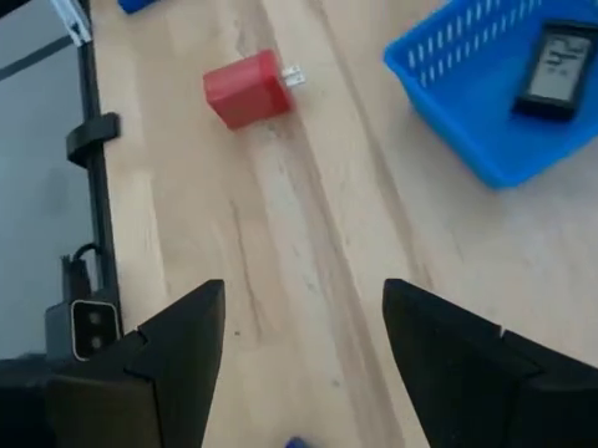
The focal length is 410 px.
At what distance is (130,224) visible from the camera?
335 millimetres

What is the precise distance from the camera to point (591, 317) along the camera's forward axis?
23.9 centimetres

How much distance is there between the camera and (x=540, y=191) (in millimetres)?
264

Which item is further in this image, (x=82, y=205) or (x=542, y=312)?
(x=82, y=205)

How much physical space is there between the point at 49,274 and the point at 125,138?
4.089 feet

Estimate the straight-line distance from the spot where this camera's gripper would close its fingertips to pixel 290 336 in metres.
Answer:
0.177

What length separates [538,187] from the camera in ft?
0.870

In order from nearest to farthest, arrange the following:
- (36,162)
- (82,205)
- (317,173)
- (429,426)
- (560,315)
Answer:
(429,426) → (560,315) → (317,173) → (82,205) → (36,162)

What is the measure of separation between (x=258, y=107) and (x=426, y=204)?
5.75 inches

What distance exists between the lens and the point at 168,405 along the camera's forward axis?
0.199 feet

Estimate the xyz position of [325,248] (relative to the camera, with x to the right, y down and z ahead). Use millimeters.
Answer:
(18, 17, 288)

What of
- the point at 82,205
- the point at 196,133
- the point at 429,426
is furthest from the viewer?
the point at 82,205

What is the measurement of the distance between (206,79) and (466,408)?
286 millimetres

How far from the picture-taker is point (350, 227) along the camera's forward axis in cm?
28.8

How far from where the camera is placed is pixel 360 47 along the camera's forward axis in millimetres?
326

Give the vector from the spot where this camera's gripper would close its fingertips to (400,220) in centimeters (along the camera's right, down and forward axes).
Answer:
(6.8, -2.1, 17.1)

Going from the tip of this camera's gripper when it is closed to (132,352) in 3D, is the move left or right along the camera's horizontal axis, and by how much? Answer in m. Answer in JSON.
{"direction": "left", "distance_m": 0.028}

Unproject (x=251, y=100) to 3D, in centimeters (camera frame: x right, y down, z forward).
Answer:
(-3.7, -9.4, 30.3)

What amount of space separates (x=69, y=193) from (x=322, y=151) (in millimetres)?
1419

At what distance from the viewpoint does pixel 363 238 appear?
0.931 feet

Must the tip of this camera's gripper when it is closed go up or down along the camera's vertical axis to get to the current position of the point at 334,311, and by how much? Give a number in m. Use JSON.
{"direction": "down", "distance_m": 0.040}

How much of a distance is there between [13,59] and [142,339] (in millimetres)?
2265

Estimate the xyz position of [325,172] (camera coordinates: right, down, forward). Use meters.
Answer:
(0.019, -0.039, 0.304)

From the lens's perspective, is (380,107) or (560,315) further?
(380,107)

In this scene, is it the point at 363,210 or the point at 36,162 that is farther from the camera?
the point at 36,162

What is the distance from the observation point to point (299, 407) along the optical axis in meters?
0.262
